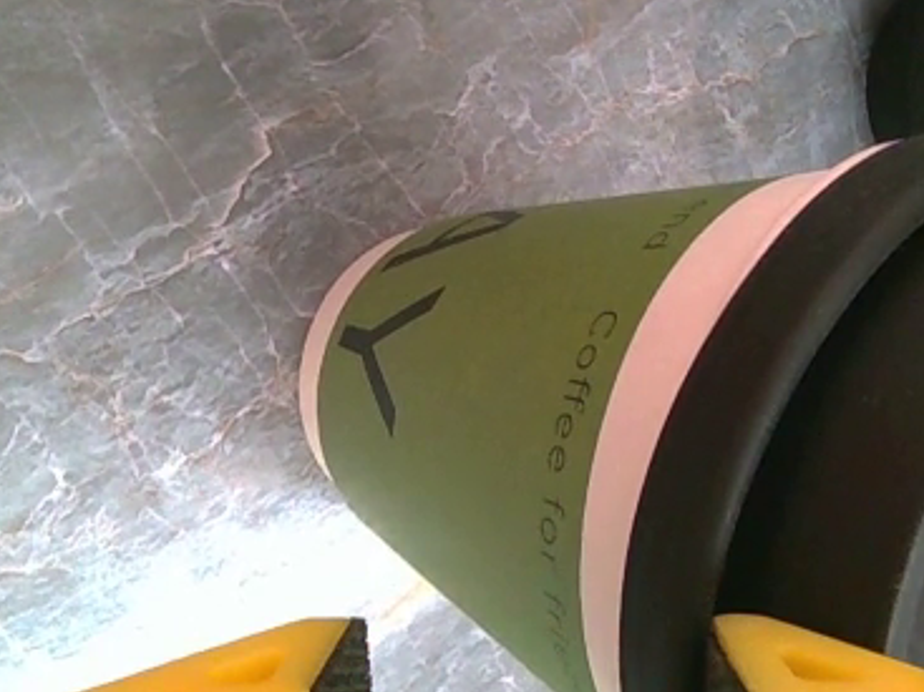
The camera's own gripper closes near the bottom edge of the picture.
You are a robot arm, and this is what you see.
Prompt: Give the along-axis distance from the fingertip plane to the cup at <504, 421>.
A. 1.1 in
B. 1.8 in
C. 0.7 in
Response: A

